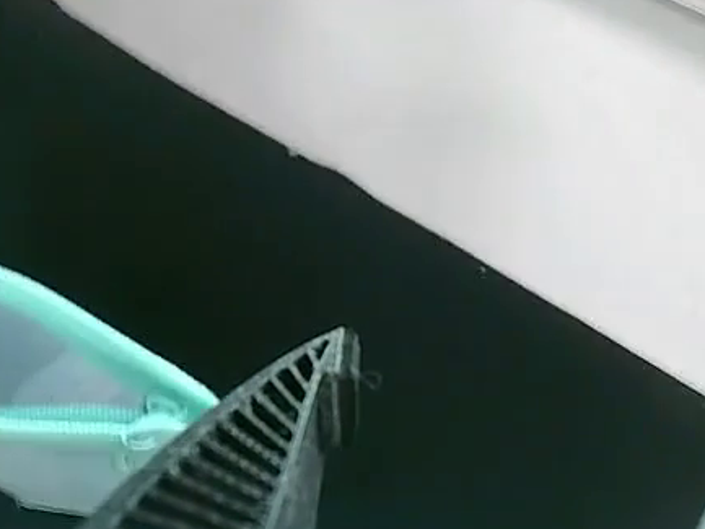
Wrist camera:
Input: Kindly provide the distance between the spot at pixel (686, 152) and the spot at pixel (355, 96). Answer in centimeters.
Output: I'd say 23.5 cm.
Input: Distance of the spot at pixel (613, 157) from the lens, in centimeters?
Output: Roughly 41.4 cm.
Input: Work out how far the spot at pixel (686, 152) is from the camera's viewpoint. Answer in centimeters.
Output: It's roughly 38.3 cm from the lens.
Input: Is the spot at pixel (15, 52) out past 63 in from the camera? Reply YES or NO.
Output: NO
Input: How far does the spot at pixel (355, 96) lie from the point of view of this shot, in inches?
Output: 20.7 in from the camera.
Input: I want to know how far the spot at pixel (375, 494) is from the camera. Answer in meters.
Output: 0.422 m, roughly.
